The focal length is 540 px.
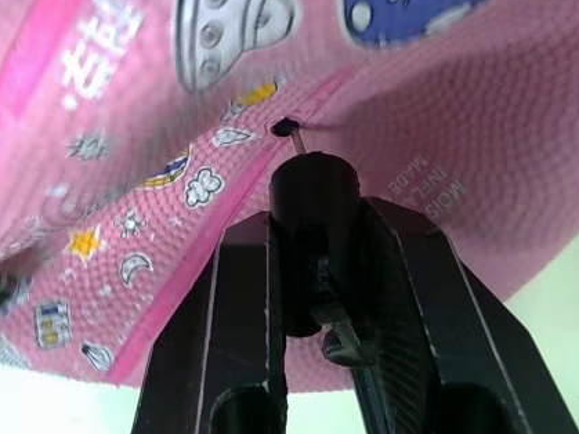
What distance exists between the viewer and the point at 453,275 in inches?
2.83

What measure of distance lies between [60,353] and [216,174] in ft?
0.186

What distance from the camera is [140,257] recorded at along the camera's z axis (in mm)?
122

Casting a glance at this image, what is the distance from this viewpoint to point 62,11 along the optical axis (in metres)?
0.058

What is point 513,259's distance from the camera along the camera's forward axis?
0.101 meters

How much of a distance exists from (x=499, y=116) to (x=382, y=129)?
0.075ft

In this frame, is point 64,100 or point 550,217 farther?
point 550,217

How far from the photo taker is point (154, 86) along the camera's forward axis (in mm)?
63

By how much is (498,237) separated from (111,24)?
0.074 metres

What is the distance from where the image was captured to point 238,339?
64mm

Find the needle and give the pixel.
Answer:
[296, 141]

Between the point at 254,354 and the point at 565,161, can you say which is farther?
the point at 565,161

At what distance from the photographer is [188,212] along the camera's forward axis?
0.119 metres

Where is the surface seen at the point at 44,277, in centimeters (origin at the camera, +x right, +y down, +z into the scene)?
(-5.5, 1.4, 12.1)

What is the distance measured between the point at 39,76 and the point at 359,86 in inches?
2.35

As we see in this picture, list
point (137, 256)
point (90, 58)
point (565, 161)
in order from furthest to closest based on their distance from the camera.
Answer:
point (137, 256) → point (565, 161) → point (90, 58)

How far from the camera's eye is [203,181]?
117 millimetres

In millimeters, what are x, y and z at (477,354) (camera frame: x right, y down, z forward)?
(21, 16, 64)
